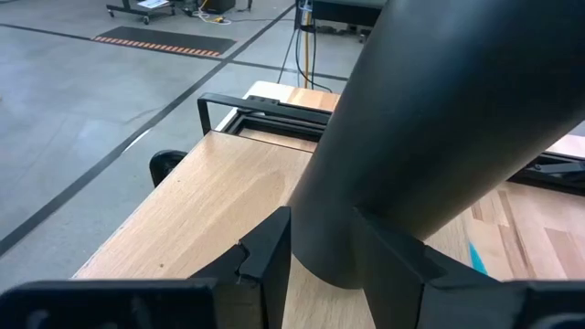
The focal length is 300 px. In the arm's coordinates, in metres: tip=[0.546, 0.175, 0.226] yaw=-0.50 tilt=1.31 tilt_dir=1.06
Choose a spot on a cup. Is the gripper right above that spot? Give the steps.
Cup: at (430, 119)
Going straight down, the gripper lands at: (314, 283)
Error right in the image ~ 0.025 m
Error up in the image ~ -0.006 m, after correcting for the viewing angle (in raw pixels, the point is above the landing spot)
Image right, in the arm's axes = (cos(yaw), sin(yaw)) = (cos(-0.50), sin(-0.50)) = (0.878, -0.479)
Image up, in the arm's axes = (-sin(yaw), cos(yaw)) = (0.479, 0.878)
Move = error right * image right + error up * image up = 0.025 * (0.878, -0.479) + (-0.006) * (0.479, 0.878) = (0.019, -0.017) m
Goal = tip + move = (0.546, 0.175) + (0.019, -0.017) = (0.565, 0.158) m
Length of the move = sqrt(0.019**2 + (-0.017)**2) = 0.025 m
Lined up (within 0.02 m)? 0.025 >= 0.02, so no
